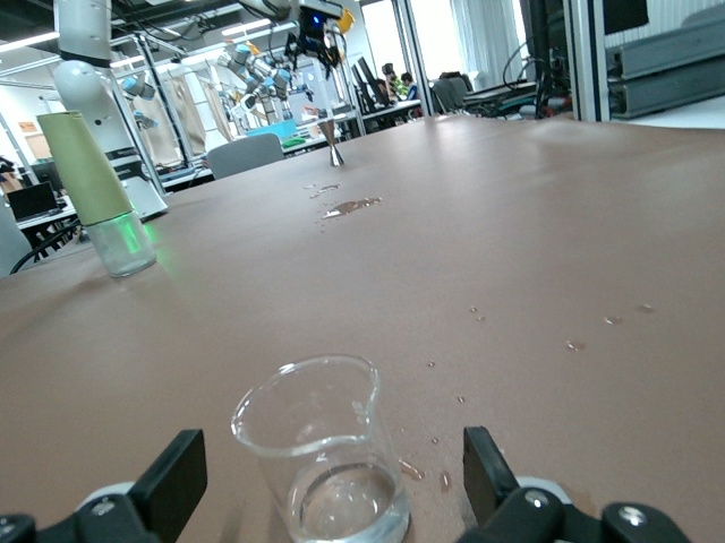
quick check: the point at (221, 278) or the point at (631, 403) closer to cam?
point at (631, 403)
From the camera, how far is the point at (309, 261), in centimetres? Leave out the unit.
47.1
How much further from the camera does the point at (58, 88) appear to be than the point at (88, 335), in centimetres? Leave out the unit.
54.2
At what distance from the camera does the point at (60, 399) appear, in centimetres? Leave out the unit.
32.4
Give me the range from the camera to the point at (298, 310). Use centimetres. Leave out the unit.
35.9
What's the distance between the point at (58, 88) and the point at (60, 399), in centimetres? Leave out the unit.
96.0
